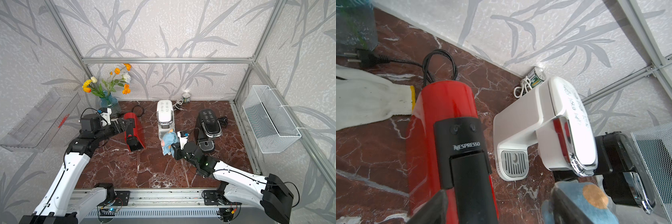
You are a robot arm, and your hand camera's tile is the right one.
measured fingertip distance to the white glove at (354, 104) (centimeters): 34.1
